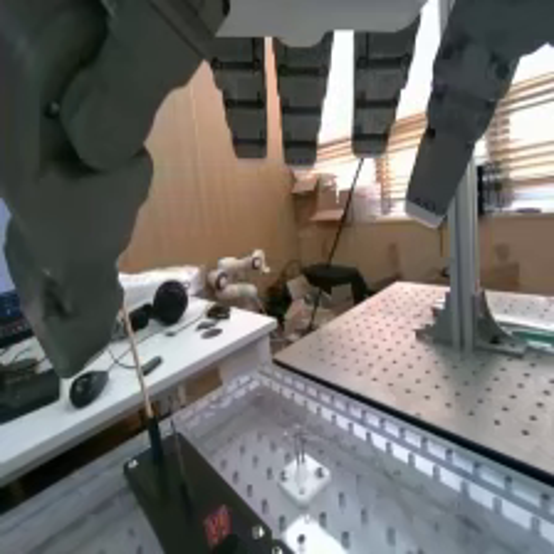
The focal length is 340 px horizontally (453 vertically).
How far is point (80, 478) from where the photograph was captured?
381 millimetres

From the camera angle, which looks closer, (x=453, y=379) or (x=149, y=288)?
(x=453, y=379)

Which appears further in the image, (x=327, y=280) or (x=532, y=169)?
(x=327, y=280)

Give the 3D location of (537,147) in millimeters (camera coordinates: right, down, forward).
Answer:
(1563, -589, 2040)

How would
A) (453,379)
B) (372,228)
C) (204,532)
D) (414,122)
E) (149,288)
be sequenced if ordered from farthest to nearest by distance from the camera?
(372,228), (414,122), (149,288), (453,379), (204,532)

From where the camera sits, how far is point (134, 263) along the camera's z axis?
8.314 feet

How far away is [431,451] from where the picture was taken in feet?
1.06

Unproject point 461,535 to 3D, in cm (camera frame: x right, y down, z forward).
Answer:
(13.3, 14.4, 24.8)

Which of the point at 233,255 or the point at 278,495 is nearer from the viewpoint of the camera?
the point at 278,495

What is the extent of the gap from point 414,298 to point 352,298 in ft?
5.92

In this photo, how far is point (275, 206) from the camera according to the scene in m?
3.49

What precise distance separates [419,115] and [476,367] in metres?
2.53

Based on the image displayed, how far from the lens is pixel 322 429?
15.15 inches

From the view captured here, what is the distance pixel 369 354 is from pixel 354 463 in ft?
0.67

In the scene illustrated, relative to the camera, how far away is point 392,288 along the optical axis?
77.1 cm

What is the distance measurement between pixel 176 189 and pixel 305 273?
1.20 meters

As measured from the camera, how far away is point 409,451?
32.9cm

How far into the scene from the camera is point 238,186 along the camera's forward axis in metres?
3.18

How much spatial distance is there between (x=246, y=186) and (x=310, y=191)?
0.70 metres

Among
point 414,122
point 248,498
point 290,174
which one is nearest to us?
point 248,498

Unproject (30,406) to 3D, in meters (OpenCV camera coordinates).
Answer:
(-0.530, 0.210, 0.713)

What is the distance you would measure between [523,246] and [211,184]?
2.34 m

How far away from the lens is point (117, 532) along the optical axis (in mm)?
306
